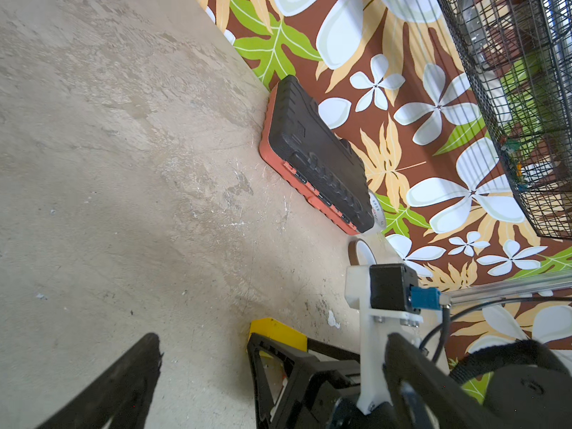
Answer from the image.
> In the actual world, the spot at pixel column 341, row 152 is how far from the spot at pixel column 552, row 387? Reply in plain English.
It's about 42.2 centimetres.
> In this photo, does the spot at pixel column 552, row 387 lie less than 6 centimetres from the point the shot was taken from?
nope
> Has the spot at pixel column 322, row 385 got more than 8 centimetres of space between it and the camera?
yep
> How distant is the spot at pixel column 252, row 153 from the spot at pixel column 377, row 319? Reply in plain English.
Looks like 26.5 centimetres.
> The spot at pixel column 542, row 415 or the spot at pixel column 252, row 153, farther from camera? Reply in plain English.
The more distant is the spot at pixel column 252, row 153.
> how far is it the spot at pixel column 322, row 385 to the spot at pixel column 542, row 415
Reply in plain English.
~9.8 centimetres
